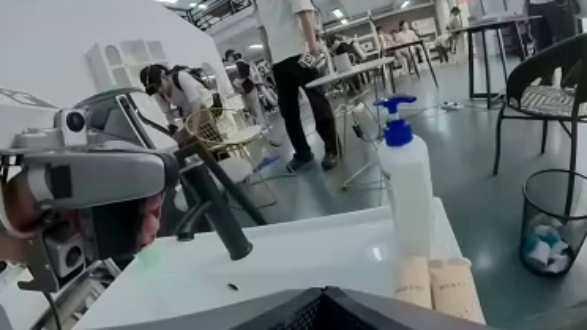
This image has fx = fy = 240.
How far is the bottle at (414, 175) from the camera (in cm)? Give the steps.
True span ≈ 4.1 cm
Opposite edges: (390, 179), (429, 173)
Span in pixels = sqrt((429 - 390)^2 + (179 - 173)^2) = 39 px
Distance = focal length * true span / span in pixels = 240 * 4.1 / 39 = 25.2 cm
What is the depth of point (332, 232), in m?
0.38
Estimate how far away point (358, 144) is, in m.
2.01
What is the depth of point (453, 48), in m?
4.09
